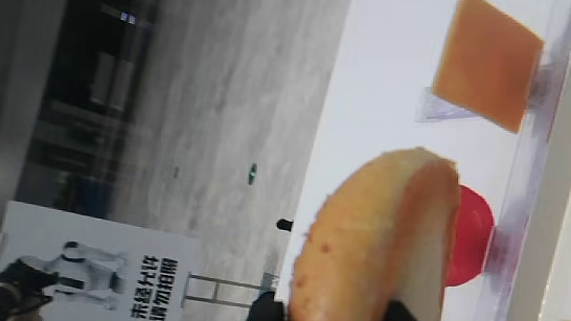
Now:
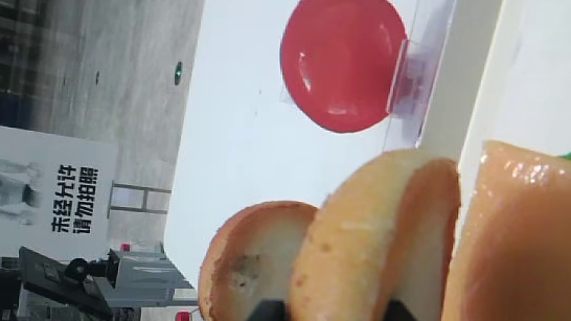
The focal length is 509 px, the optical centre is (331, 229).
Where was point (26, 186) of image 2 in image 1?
[114, 274]
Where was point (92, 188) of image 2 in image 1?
[171, 278]
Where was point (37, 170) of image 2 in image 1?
[124, 260]
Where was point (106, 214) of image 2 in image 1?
[180, 303]
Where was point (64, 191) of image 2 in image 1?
[146, 280]
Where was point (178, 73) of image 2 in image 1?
[252, 174]
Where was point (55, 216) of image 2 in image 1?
[136, 303]
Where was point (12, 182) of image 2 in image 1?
[102, 269]
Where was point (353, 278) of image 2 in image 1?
moved
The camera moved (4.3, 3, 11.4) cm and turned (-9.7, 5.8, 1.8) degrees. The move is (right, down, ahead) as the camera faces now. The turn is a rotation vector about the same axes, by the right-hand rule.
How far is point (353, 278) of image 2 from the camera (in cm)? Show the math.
Same point in image 1: it moved, so can't triangulate
Depth: about 10.2 cm
